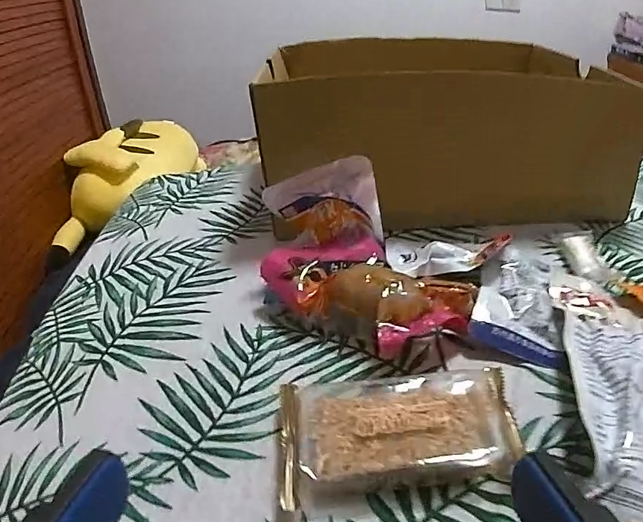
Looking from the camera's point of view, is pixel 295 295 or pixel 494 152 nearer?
pixel 295 295

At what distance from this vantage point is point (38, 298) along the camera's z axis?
73.0 centimetres

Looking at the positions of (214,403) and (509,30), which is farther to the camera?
(509,30)

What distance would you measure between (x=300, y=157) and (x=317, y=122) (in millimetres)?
29

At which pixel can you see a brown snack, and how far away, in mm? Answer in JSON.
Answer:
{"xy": [370, 291], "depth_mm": 238}

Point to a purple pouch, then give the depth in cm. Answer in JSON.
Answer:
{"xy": [326, 200], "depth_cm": 28.4}

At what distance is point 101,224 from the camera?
0.904m

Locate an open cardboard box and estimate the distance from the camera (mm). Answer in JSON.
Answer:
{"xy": [444, 156], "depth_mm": 315}

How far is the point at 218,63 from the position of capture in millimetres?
1966

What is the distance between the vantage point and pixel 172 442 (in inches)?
7.97

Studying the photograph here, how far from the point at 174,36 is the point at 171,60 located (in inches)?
4.59

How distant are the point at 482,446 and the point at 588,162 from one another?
26.1 centimetres

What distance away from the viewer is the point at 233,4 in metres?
1.810

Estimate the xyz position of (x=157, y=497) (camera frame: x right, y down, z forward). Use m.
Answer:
(-0.075, 0.104, 0.176)

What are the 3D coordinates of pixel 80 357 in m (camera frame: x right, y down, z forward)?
(-0.156, 0.058, 0.262)

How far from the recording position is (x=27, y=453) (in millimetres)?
197

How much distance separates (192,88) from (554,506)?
224.2cm

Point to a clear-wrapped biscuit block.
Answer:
(392,432)

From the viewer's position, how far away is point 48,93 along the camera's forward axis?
0.863 meters

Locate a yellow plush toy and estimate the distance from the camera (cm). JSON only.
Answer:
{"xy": [118, 163], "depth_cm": 89.2}

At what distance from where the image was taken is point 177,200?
1.486ft

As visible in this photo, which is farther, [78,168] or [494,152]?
[78,168]
